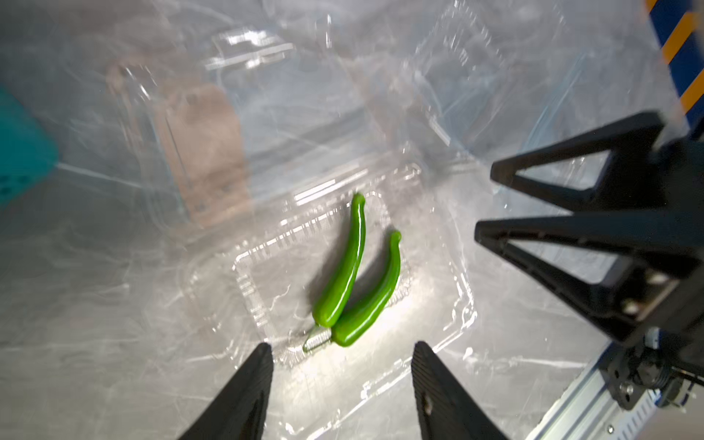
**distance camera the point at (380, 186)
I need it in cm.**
Approximately 22.3 cm.

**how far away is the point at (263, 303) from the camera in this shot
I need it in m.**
Around 0.195 m.

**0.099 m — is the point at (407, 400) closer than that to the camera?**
Nope.

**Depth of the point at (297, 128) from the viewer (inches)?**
I'd estimate 8.1 in.

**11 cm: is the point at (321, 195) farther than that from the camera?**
Yep.

